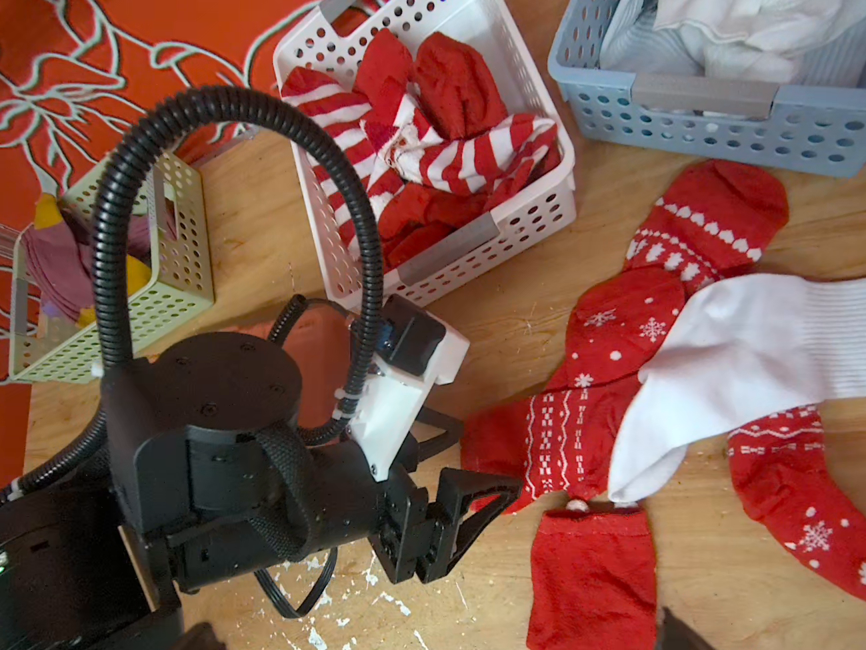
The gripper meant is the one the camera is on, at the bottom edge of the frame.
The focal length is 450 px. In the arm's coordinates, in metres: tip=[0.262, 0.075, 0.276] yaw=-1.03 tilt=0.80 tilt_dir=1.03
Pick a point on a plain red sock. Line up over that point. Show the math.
Plain red sock: at (595, 623)
Going straight down, the gripper lands at: (596, 544)
Offset right in the image: about -0.003 m
Offset up in the image: about -0.047 m
Image right, in the arm's axes = (cos(yaw), sin(yaw)) = (cos(-1.03), sin(-1.03)) = (0.515, -0.857)
Image up, in the arm's axes = (-sin(yaw), cos(yaw)) = (0.857, 0.515)
Move = offset right * image right + offset up * image up = -0.003 * (0.515, -0.857) + (-0.047) * (0.857, 0.515) = (-0.042, -0.022) m
New position = tip + move = (0.262, 0.075) + (-0.042, -0.022) = (0.220, 0.053) m
Distance to move = sqrt((-0.042)^2 + (-0.022)^2) = 0.047 m
Lined up to begin with (within 0.02 m)? 0.047 >= 0.02, so no
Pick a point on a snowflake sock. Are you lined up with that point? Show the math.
Snowflake sock: at (839, 541)
Going straight down, the gripper lands at: (596, 544)
Offset right in the image: about 0.127 m
Offset up in the image: about 0.010 m
Image right, in the arm's axes = (cos(yaw), sin(yaw)) = (cos(-1.03), sin(-1.03)) = (0.515, -0.857)
Image up, in the arm's axes = (-sin(yaw), cos(yaw)) = (0.857, 0.515)
Move = offset right * image right + offset up * image up = 0.127 * (0.515, -0.857) + 0.010 * (0.857, 0.515) = (0.074, -0.104) m
New position = tip + move = (0.262, 0.075) + (0.074, -0.104) = (0.336, -0.029) m
Distance to move = sqrt(0.074^2 + (-0.104)^2) = 0.128 m
Lined up (within 0.02 m)? 0.128 >= 0.02, so no
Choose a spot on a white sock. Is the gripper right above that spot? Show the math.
White sock: at (817, 334)
Going straight down, the gripper lands at: (596, 544)
Offset right in the image: about 0.142 m
Offset up in the image: about 0.125 m
Image right, in the arm's axes = (cos(yaw), sin(yaw)) = (cos(-1.03), sin(-1.03)) = (0.515, -0.857)
Image up, in the arm's axes = (-sin(yaw), cos(yaw)) = (0.857, 0.515)
Move = offset right * image right + offset up * image up = 0.142 * (0.515, -0.857) + 0.125 * (0.857, 0.515) = (0.180, -0.057) m
New position = tip + move = (0.262, 0.075) + (0.180, -0.057) = (0.442, 0.018) m
Distance to move = sqrt(0.180^2 + (-0.057)^2) = 0.189 m
Lined up (within 0.02 m)? 0.189 >= 0.02, so no
